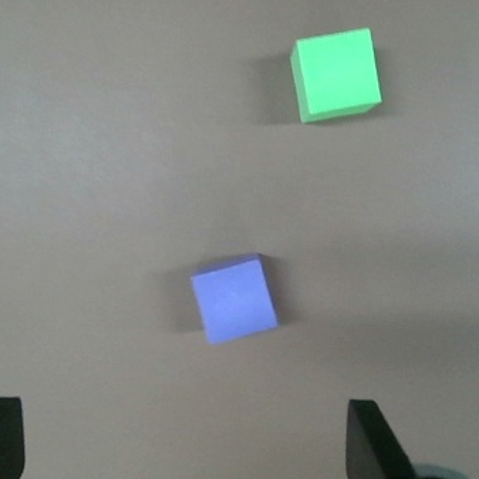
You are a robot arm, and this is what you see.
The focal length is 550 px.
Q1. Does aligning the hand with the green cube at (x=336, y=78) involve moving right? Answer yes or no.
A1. yes

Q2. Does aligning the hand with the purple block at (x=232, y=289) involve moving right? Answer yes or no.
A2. yes

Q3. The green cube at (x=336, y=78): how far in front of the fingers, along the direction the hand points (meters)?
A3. 0.299 meters from the fingertips.

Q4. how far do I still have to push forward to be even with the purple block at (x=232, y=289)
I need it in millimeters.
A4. That'd be 298 millimeters.

